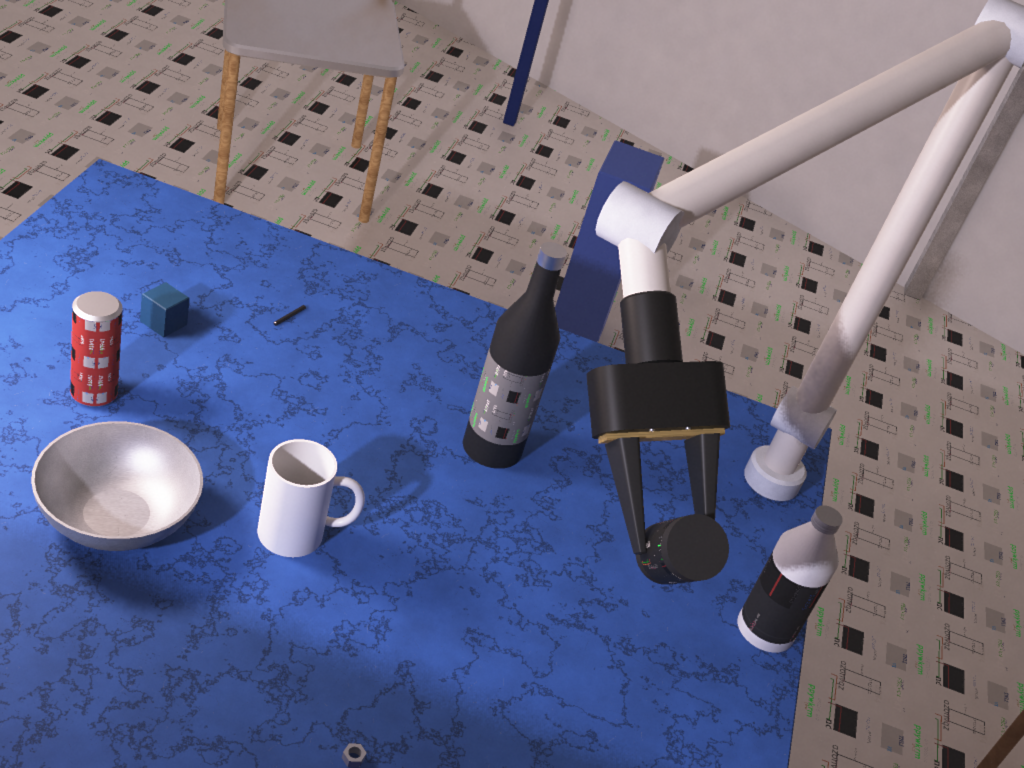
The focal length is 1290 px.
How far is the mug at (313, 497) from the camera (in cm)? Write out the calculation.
Actual span: about 12.1 cm
Edge pixels: (304, 555), (322, 445)
Apparent span = sqrt((322 - 304)^2 + (555 - 445)^2) = 111 px
Distance = focal length * actual span / apparent span = 1290 * 12.1 / 111 = 140.6 cm
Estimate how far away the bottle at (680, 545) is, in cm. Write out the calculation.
Actual span: about 5.3 cm
Edge pixels: (675, 518), (688, 581)
Apparent span = sqrt((688 - 675)^2 + (581 - 518)^2) = 64 px
Distance = focal length * actual span / apparent span = 1290 * 5.3 / 64 = 106.8 cm
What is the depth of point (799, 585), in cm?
138.1
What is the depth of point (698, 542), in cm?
108.2
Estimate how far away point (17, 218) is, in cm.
310.4
